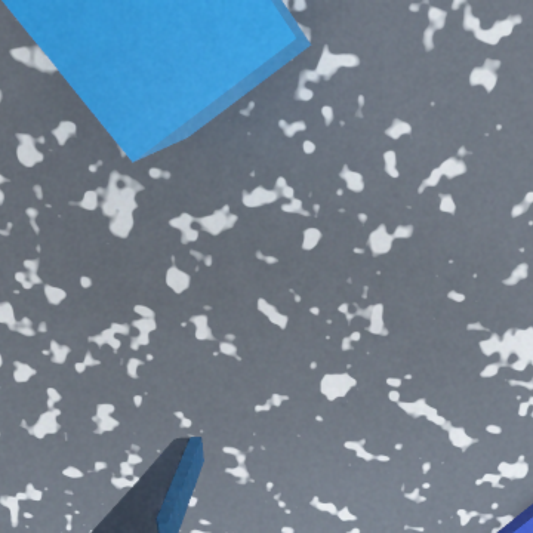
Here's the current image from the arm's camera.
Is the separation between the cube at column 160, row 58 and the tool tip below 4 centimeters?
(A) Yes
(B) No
(B)
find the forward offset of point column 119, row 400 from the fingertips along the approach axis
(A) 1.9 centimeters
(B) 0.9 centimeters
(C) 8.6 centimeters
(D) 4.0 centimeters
(D)
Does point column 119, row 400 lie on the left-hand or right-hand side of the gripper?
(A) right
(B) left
(B)
